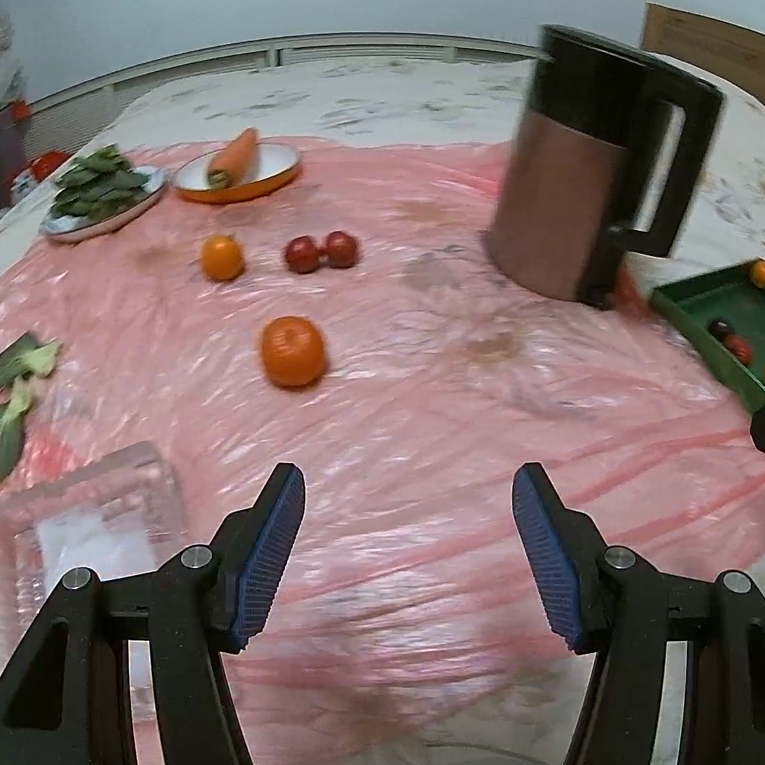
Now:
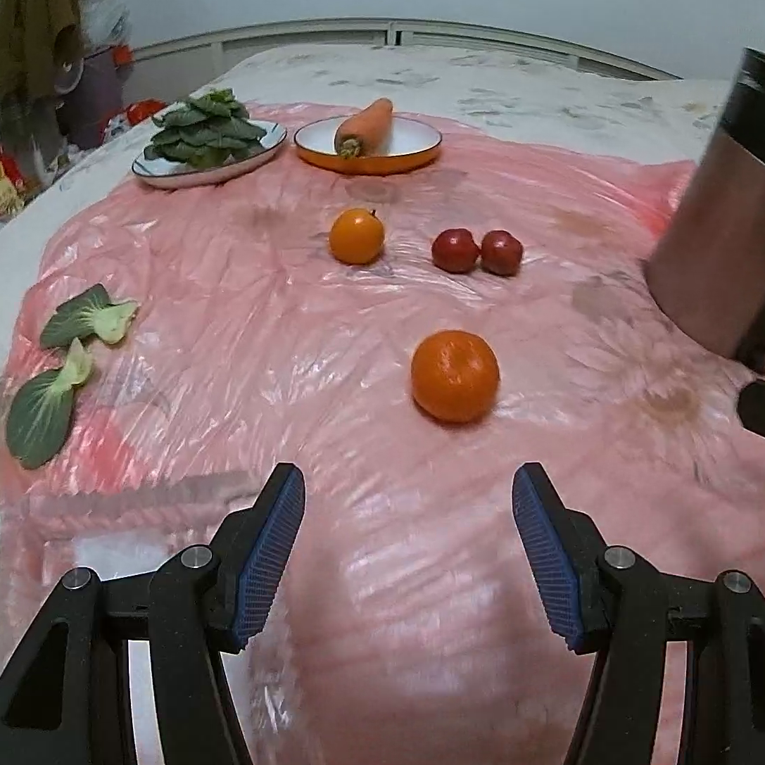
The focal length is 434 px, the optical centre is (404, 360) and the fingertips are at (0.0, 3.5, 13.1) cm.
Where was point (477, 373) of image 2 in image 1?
[305, 345]
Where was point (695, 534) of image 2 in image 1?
[503, 445]
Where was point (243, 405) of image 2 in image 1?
[144, 402]
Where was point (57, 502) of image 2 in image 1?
[18, 496]
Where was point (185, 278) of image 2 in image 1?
[93, 315]
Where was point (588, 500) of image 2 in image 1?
[397, 427]
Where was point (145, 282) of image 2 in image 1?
[64, 324]
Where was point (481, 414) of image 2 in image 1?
[316, 377]
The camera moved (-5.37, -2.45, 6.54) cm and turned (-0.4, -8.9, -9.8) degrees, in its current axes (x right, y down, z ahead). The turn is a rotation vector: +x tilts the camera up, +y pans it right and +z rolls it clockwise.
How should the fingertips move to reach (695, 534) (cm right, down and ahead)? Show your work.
Same point in image 1: (503, 445)
Lens distortion: too large to triangulate
Depth by eye ≈ 16.2 cm
Right of the camera ≈ 14.0 cm
Down from the camera ≈ 8.4 cm
From the fingertips = (right, down, depth) - fingertips = (14.0, 8.4, 16.2) - (0.0, 3.5, 13.1) = (14.0, 4.9, 3.1) cm
Between the fingers? no
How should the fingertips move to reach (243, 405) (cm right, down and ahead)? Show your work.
Same point in image 1: (144, 402)
Lens distortion: too large to triangulate
Depth by eye ≈ 21.5 cm
Right of the camera ≈ -8.4 cm
Down from the camera ≈ 2.3 cm
From the fingertips = (right, down, depth) - fingertips = (-8.4, 2.3, 21.5) - (0.0, 3.5, 13.1) = (-8.4, -1.2, 8.4) cm
Between the fingers? no
